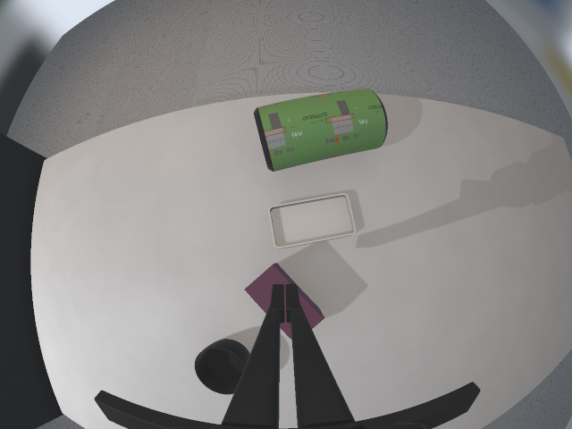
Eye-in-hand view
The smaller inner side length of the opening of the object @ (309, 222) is 4.0 cm.
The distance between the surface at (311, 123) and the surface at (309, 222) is 9.6 cm.
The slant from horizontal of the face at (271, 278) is 0 deg.
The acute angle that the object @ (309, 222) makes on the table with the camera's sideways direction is 10 deg.
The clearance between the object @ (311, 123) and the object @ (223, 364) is 17.2 cm.
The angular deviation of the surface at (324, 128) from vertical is 56 deg.
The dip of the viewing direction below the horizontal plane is 78 deg.
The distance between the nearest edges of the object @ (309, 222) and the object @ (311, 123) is 3.3 cm.
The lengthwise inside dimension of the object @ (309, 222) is 7.9 cm.
